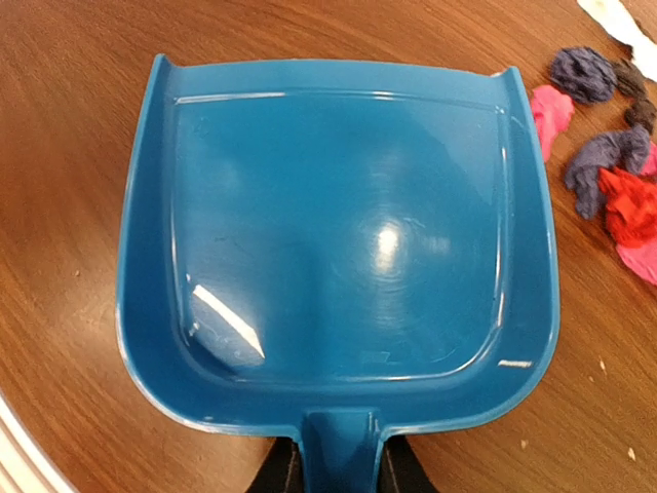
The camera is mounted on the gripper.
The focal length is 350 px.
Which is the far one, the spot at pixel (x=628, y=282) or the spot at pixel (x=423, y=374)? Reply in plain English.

The spot at pixel (x=628, y=282) is further away.

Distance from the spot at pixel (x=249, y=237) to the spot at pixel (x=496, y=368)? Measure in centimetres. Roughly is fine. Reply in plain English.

It comes to 8 centimetres.

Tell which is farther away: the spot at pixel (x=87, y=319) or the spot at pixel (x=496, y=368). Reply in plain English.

the spot at pixel (x=87, y=319)

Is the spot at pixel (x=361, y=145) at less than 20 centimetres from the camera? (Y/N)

Y

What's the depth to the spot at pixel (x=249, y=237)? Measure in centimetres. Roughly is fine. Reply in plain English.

10 centimetres or so.

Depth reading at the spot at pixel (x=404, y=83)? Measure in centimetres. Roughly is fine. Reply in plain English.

Roughly 10 centimetres from the viewpoint.

